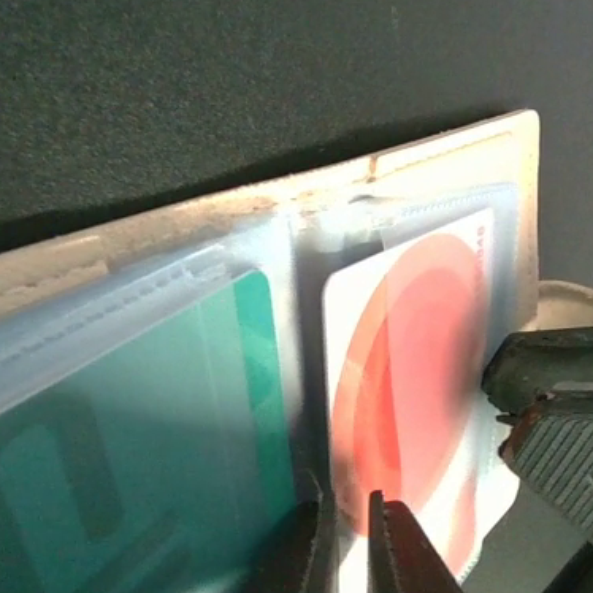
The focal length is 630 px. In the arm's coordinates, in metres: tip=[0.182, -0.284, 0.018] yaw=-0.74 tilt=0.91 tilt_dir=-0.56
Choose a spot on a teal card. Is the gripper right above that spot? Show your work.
Teal card: at (64, 549)
Where the gripper would land: (332, 521)
Error right in the picture ≈ -0.038 m
Error up in the picture ≈ 0.014 m, ignoring height (the point only appears below the landing spot because of the viewpoint)
Picture right, in the arm's axes = (cos(yaw), sin(yaw)) = (cos(-0.74), sin(-0.74)) = (0.738, -0.674)
Picture up, in the arm's axes = (-sin(yaw), cos(yaw)) = (0.674, 0.738)
Move = error right * picture right + error up * picture up = -0.038 * (0.738, -0.674) + 0.014 * (0.674, 0.738) = (-0.019, 0.036) m
New position = tip + move = (0.182, -0.284) + (-0.019, 0.036) = (0.163, -0.248) m
Length of the move = sqrt((-0.019)^2 + 0.036^2) = 0.041 m
Lined up (within 0.02 m)? 0.041 >= 0.02, so no
